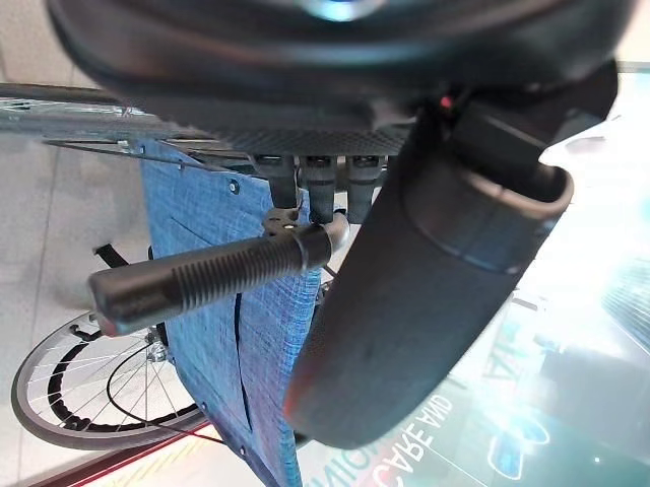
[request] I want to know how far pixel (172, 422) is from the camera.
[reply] 0.576 m.
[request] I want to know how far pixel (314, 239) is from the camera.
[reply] 0.185 m.
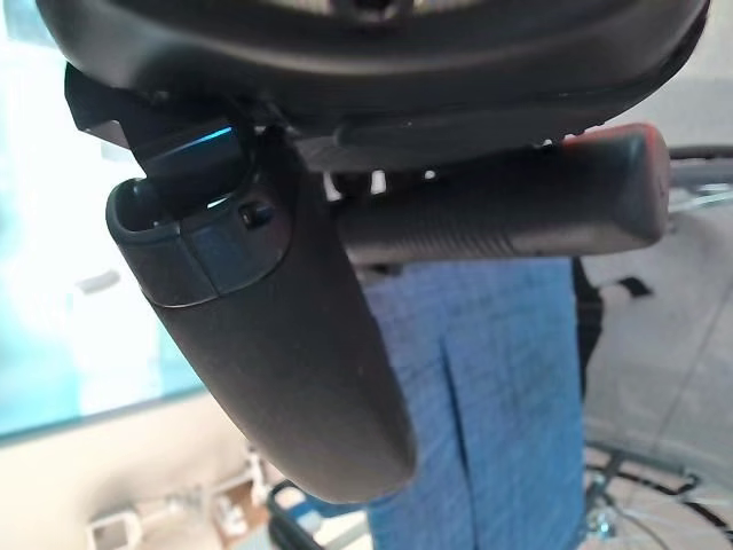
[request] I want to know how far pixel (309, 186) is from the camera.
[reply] 0.065 m.
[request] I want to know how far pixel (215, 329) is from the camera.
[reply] 0.060 m.
